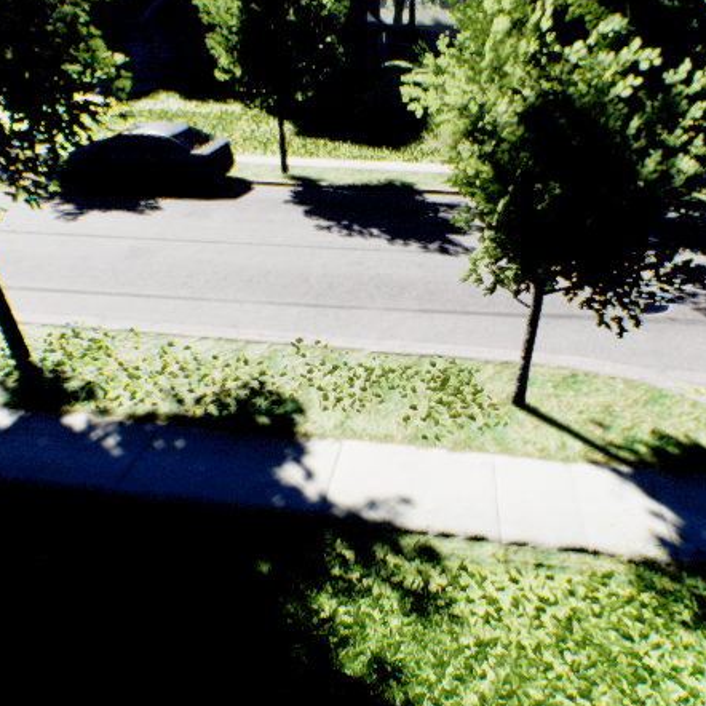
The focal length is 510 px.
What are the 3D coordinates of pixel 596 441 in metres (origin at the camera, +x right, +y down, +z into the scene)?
(2.93, 1.05, 5.97)

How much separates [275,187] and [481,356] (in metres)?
10.6

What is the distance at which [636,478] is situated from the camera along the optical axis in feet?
18.0

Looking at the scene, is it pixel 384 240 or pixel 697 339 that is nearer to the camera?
pixel 697 339

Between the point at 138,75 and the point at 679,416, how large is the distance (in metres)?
36.9

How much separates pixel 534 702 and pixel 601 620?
36.6 inches

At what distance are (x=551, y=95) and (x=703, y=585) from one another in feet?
14.3

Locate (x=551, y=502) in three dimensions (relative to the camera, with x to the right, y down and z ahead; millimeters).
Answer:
(2087, 1546, 5276)

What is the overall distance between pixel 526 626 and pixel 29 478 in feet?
17.1

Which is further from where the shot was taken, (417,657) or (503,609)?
(503,609)

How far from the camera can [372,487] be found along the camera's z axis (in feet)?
18.2

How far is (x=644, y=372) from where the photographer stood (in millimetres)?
7201

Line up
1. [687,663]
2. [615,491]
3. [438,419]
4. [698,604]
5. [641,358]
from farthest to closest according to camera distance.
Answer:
[641,358], [438,419], [615,491], [698,604], [687,663]

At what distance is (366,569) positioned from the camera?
15.7 feet

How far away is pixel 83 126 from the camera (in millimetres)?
6547

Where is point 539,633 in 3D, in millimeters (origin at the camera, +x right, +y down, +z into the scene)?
(1527, 2269, 4186)

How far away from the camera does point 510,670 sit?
3.89 m

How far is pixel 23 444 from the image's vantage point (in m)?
6.31

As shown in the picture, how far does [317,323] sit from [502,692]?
5983 millimetres

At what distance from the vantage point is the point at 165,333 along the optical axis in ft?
27.3

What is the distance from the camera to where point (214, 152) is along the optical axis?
14889mm

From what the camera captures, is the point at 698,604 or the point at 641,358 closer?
the point at 698,604

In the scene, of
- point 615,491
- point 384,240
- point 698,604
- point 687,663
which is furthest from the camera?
point 384,240
